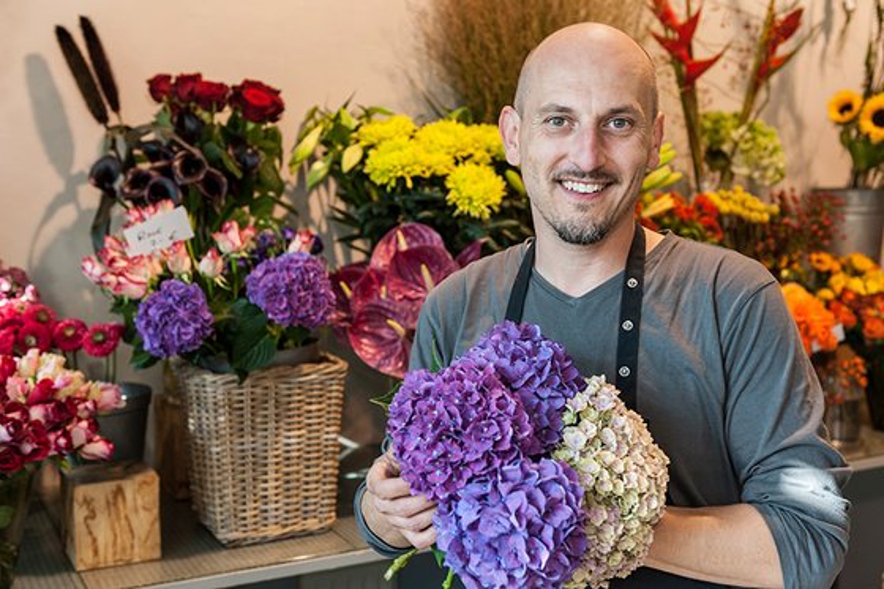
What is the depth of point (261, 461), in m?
1.886
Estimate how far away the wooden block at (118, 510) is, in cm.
180.4
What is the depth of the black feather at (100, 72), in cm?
201.8
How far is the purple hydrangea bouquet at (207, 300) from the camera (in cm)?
185.5
